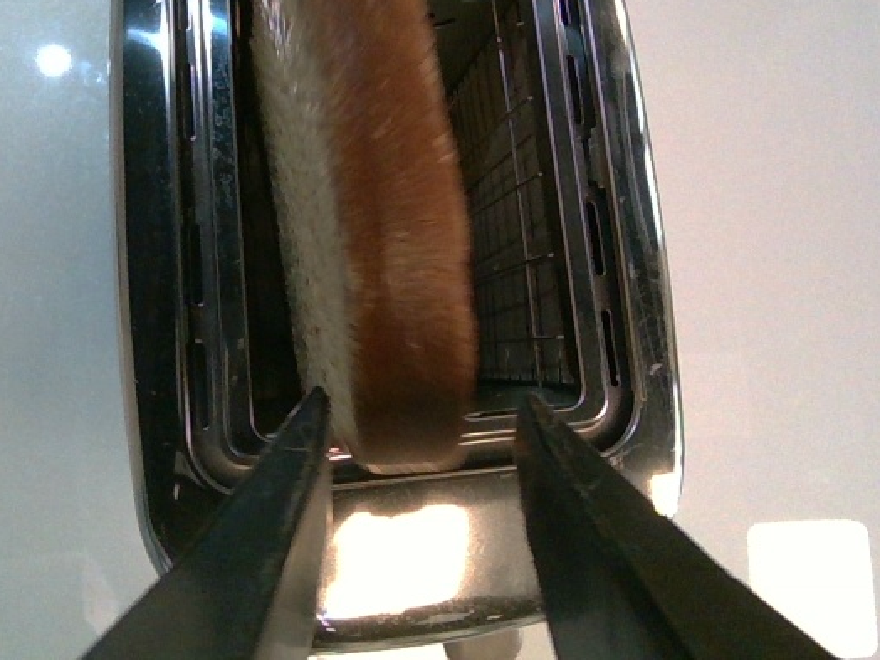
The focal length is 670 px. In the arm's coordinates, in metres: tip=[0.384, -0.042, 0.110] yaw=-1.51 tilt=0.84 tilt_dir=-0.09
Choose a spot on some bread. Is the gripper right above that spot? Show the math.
Bread: pixel (371, 190)
Going straight down, the gripper lands at: (411, 417)
Error right in the picture ≈ -0.009 m
Error up in the picture ≈ 0.035 m
Picture right, in the arm's axes = (cos(yaw), sin(yaw)) = (cos(-1.51), sin(-1.51)) = (0.061, -0.998)
Picture up, in the arm's axes = (-sin(yaw), cos(yaw)) = (0.998, 0.061)
Move = error right · picture right + error up · picture up = -0.009 · (0.061, -0.998) + 0.035 · (0.998, 0.061) = (0.034, 0.011) m
Target = tip + move = (0.384, -0.042) + (0.034, 0.011) = (0.418, -0.031) m
Distance to move = √(0.034² + 0.011²) = 0.036 m
Lined up (within 0.02 m)? 0.036 ≥ 0.02, so no
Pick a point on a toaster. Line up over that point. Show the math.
Toaster: pixel (162, 190)
Going straight down, the gripper lands at: (411, 417)
Error right in the picture ≈ -0.052 m
Error up in the picture ≈ 0.060 m
Picture right, in the arm's axes = (cos(yaw), sin(yaw)) = (cos(-1.51), sin(-1.51)) = (0.061, -0.998)
Picture up, in the arm's axes = (-sin(yaw), cos(yaw)) = (0.998, 0.061)
Move = error right · picture right + error up · picture up = -0.052 · (0.061, -0.998) + 0.060 · (0.998, 0.061) = (0.057, 0.056) m
Target = tip + move = (0.384, -0.042) + (0.057, 0.056) = (0.441, 0.014) m
Distance to move = √(0.057² + 0.056²) = 0.080 m
Already lined up (within 0.02 m)? 0.080 ≥ 0.02, so no
